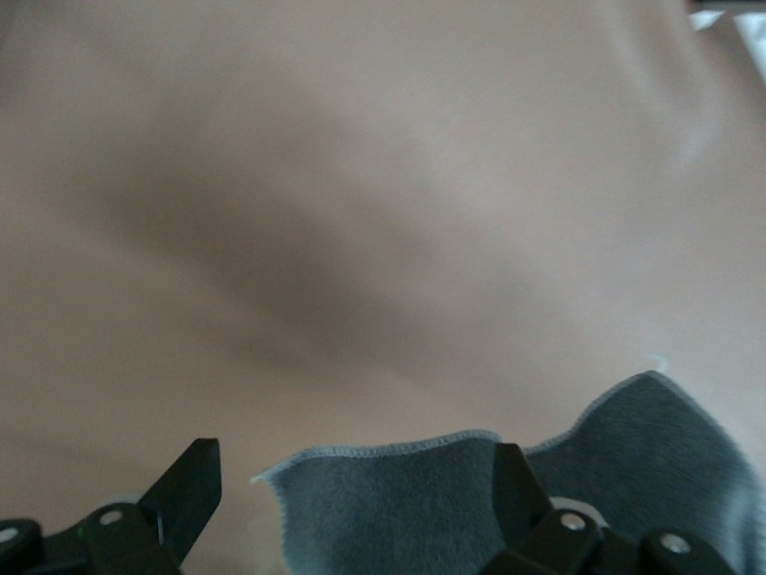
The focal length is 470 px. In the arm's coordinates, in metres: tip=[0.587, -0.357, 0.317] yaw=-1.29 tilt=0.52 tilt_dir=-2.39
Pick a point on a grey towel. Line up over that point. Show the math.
Grey towel: pixel (402, 508)
Going straight down, the gripper lands at: (287, 189)
Error right in the picture ≈ 0.016 m
Error up in the picture ≈ -0.024 m
Picture right, in the arm's axes = (cos(yaw), sin(yaw)) = (cos(-1.29), sin(-1.29)) = (0.277, -0.961)
Picture up, in the arm's axes = (-sin(yaw), cos(yaw)) = (0.961, 0.277)
Move = error right · picture right + error up · picture up = 0.016 · (0.277, -0.961) + (-0.024) · (0.961, 0.277) = (-0.019, -0.022) m
Target = tip + move = (0.587, -0.357) + (-0.019, -0.022) = (0.568, -0.379) m
Distance to move = √((-0.019)² + (-0.022)²) = 0.029 m
Already lined up (within 0.02 m)? 0.029 ≥ 0.02, so no
